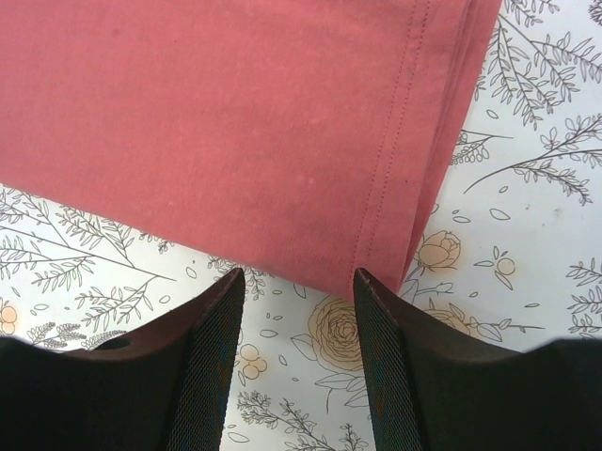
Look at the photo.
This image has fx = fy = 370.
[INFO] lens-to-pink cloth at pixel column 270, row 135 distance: 7.0 inches
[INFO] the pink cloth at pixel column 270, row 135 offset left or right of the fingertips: left: 0.5 inches
